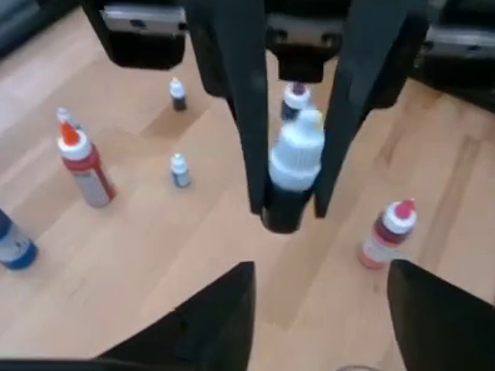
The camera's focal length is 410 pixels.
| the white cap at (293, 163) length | 1 inch |
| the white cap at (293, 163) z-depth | 5 inches |
